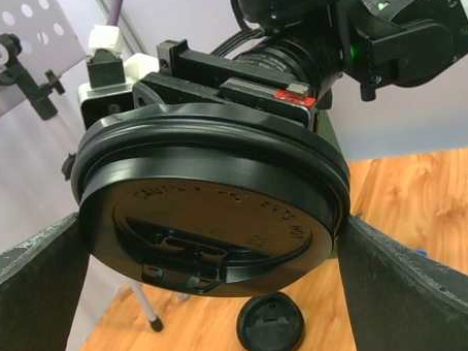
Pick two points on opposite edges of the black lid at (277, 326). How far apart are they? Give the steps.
Real span ~ 9.4 cm
Opposite edges: (237, 326), (304, 326)
Span in pixels = 304 - 237 = 67 px
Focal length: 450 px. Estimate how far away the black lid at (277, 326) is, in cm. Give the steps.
Depth = focal length * real span / span in pixels = 450 * 9.4 / 67 = 63.1 cm
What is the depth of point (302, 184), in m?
0.119
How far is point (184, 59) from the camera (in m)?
0.246
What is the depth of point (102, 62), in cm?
28.1
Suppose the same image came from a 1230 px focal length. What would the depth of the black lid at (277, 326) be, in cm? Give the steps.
Depth = focal length * real span / span in pixels = 1230 * 9.4 / 67 = 172.6 cm
